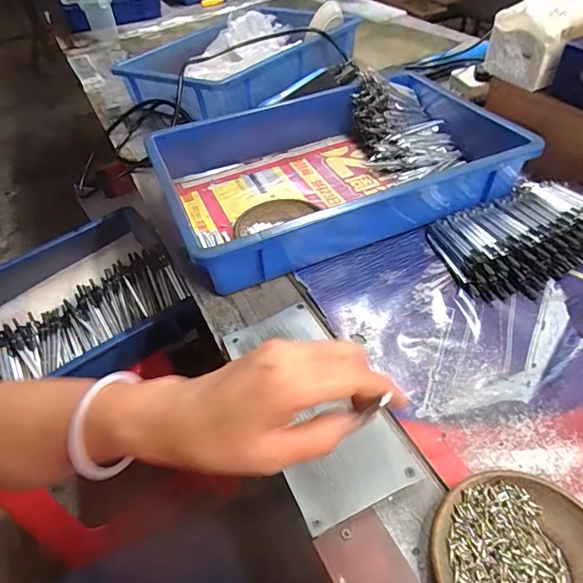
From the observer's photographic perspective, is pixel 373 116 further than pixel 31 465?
Yes

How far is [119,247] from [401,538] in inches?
25.78

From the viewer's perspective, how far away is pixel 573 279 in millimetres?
453

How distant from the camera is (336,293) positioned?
466 millimetres

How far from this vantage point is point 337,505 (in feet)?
1.017

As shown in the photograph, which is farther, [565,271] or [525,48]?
[525,48]

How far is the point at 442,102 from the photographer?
638 mm

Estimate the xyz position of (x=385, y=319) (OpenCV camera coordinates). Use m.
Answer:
(0.095, 0.028, 0.435)

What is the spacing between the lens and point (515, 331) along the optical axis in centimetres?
41.5

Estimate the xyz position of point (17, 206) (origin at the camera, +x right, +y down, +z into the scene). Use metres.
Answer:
(-1.017, -0.315, 1.592)

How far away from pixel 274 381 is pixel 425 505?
186 millimetres

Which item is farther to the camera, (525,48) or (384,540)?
(525,48)

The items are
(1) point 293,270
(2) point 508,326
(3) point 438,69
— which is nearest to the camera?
(2) point 508,326

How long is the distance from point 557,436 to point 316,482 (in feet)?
0.645

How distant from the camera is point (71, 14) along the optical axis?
3.580 ft

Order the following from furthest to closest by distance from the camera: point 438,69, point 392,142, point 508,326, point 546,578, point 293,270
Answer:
1. point 438,69
2. point 392,142
3. point 293,270
4. point 508,326
5. point 546,578

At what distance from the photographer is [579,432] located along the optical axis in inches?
13.49

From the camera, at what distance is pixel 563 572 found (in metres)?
0.275

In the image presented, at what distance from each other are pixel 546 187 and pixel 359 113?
0.276m

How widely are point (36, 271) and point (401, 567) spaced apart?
69.1 cm

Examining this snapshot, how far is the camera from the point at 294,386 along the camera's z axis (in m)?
0.217

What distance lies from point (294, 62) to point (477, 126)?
335mm

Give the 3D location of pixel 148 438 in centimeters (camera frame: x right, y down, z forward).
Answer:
(-8.1, 8.3, 24.2)
